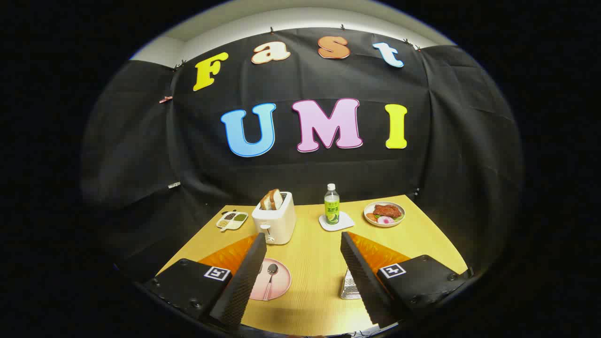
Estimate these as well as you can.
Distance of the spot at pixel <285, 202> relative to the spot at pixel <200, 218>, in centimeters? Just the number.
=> 88.7
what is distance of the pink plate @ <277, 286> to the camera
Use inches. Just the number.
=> 13.1
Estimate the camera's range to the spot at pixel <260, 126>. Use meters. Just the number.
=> 0.782
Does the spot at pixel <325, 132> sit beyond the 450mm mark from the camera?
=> Yes.
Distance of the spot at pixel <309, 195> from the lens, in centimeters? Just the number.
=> 89.3
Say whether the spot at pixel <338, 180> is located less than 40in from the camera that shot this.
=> Yes.
